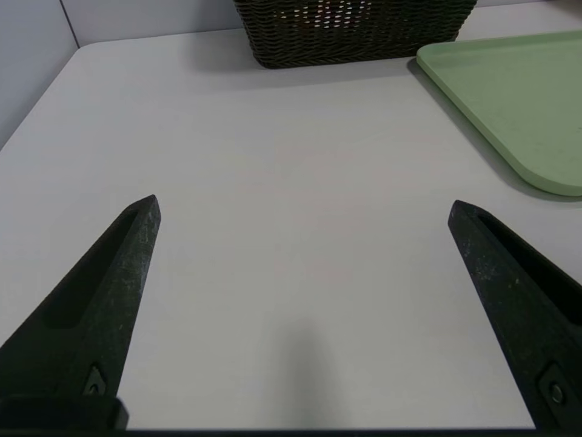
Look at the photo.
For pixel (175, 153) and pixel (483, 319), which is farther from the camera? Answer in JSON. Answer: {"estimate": "pixel (175, 153)"}
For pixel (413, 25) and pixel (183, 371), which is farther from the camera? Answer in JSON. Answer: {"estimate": "pixel (413, 25)"}
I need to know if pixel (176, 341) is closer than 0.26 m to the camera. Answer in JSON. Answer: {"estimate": true}
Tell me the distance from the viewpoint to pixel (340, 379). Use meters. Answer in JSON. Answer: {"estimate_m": 0.18}
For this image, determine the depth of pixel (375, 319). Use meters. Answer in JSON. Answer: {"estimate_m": 0.21}
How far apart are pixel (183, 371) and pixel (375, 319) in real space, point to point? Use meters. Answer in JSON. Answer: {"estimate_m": 0.10}
